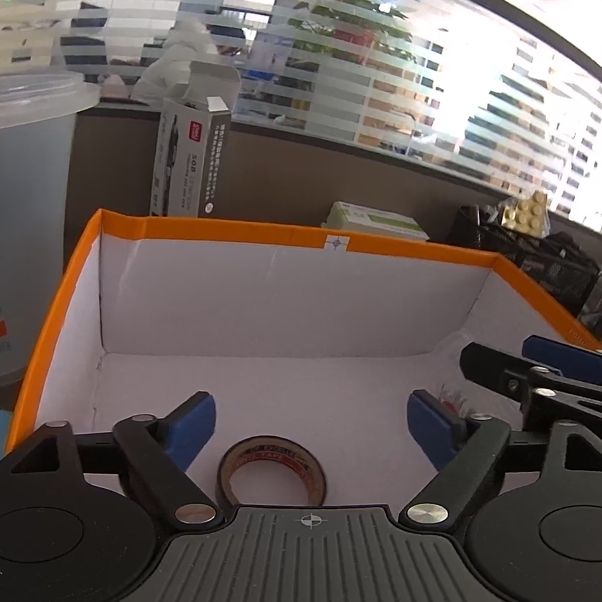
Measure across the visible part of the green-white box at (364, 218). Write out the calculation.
True size ≈ 9.9 cm
Edges: (329, 214), (420, 226)
Size in pixels = √((420 - 329)² + (226 - 214)²) = 92 px
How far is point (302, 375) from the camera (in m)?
0.28
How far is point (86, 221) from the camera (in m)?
0.38
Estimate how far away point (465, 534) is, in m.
0.05
